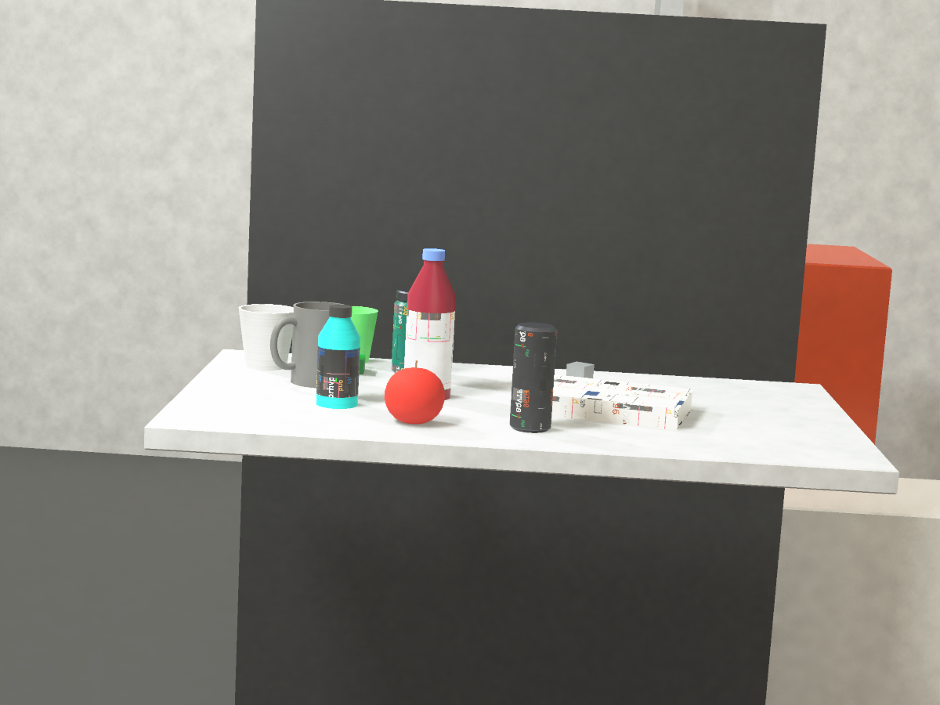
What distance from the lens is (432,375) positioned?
2102 millimetres

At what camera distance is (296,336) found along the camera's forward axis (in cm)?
230.8

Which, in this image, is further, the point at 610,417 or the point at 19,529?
the point at 19,529

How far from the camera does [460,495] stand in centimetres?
288.1

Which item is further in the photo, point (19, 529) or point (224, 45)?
point (224, 45)

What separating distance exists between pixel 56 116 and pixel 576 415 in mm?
3268

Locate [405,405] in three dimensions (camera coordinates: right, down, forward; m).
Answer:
(-0.081, 0.066, 2.083)

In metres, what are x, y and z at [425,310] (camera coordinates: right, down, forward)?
(-0.059, -0.056, 2.237)

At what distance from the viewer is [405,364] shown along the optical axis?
2.272m

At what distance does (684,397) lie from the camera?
7.336 ft

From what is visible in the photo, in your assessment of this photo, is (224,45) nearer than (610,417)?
No

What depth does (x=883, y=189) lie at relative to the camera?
16.248 ft

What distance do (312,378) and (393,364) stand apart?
16.3cm

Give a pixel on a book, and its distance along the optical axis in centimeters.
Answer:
(620, 402), 218.3 centimeters

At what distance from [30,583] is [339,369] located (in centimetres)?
205.8

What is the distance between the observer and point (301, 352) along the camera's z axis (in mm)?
2304

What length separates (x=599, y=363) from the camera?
111.51 inches

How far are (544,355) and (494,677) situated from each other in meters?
1.027

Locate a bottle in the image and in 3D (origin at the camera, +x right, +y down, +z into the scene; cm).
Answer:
(338, 360), at (-17.1, 1.1, 216.9)
